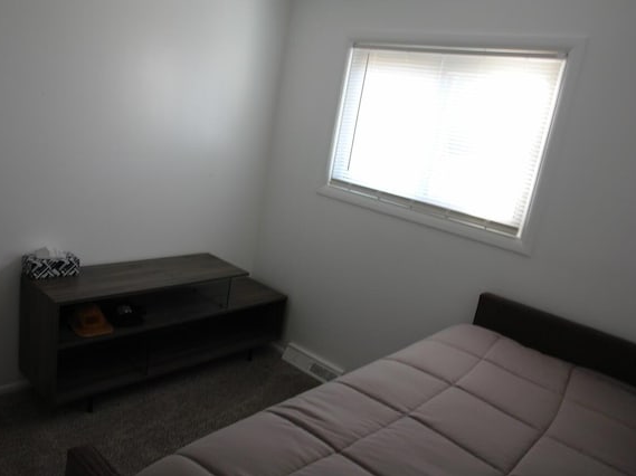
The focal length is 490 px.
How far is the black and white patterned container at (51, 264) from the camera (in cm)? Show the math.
Opposite edges: (22, 267), (80, 265)
True size ≈ 27.6 cm
Size in the image = √((80 − 22)² + (267 − 265)²) = 58 px
Distance = focal length × true size ÷ size in the image = 490 × 27.6 ÷ 58 = 233.2 cm
